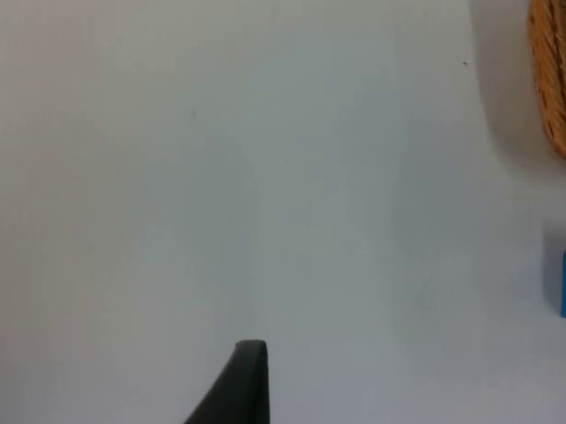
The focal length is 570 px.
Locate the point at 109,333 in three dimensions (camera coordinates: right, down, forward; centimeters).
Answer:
(-10.7, 7.5, 35.2)

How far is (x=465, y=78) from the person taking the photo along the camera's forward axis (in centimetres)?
43.8

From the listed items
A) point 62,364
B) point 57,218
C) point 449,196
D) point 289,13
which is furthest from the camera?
point 289,13

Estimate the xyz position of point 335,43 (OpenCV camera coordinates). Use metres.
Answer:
(0.039, -0.128, 0.435)

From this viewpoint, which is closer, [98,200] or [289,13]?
[98,200]

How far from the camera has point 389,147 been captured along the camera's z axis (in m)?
0.413

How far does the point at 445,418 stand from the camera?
35.9 cm

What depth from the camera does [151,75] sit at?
1.344ft

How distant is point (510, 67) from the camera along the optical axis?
445 mm

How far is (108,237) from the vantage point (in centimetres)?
37.0

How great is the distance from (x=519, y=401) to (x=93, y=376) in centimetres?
26.7

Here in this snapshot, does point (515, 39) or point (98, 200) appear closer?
point (98, 200)

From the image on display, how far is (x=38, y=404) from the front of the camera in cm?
33.5

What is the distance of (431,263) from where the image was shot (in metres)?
0.389

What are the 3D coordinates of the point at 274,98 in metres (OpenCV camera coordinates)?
(-0.006, -0.082, 0.415)

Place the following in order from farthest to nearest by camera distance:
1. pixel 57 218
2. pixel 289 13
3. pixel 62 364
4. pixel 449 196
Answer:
pixel 289 13 → pixel 449 196 → pixel 57 218 → pixel 62 364

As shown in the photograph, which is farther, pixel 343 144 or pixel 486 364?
pixel 343 144

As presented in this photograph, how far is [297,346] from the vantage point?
14.25 inches

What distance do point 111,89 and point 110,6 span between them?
0.223 feet

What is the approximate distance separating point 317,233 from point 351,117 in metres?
0.093

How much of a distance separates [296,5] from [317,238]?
18.6 centimetres

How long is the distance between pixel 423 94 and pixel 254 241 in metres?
0.172

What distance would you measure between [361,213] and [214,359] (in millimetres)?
139
